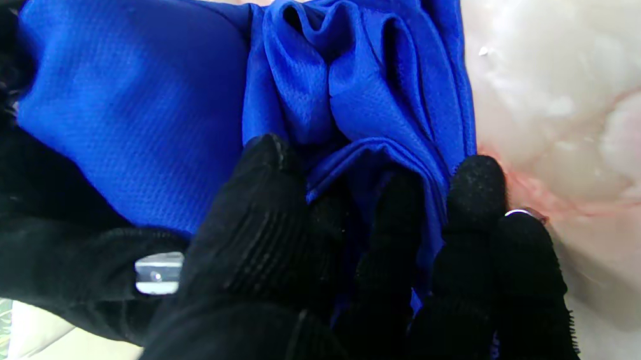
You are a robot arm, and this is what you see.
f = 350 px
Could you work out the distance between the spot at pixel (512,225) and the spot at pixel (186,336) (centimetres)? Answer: Looks like 9.5 cm.
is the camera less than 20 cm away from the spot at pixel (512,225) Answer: yep
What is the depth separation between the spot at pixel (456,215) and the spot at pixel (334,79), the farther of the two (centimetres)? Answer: The spot at pixel (334,79) is farther by 2.2 cm.
